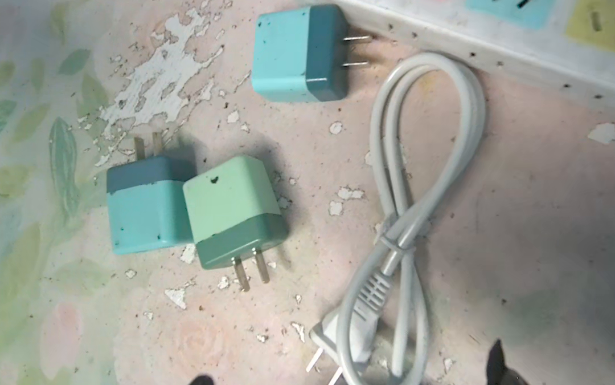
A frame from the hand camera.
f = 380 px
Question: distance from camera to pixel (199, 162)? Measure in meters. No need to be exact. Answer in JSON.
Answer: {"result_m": 0.24}

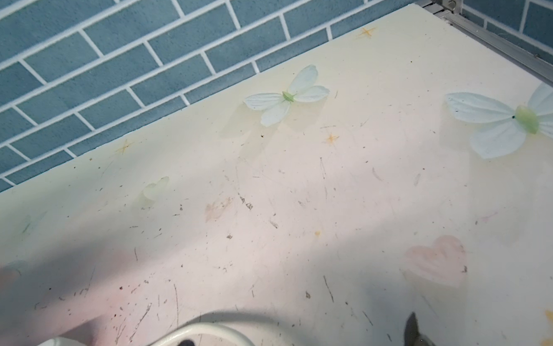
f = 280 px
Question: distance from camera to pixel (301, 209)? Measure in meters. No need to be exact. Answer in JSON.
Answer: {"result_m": 0.25}

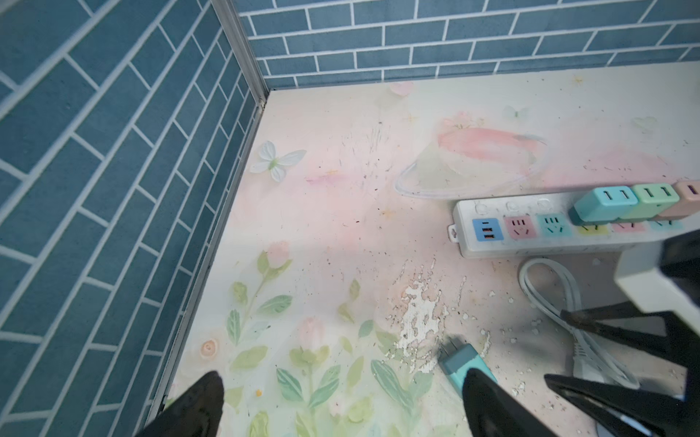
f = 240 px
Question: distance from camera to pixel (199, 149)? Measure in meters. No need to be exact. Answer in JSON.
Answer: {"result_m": 0.47}

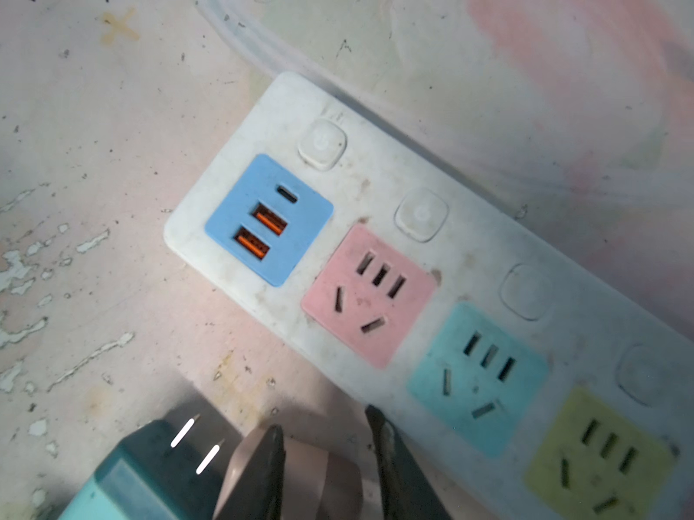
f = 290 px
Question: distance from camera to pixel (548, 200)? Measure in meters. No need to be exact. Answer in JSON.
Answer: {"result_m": 0.14}

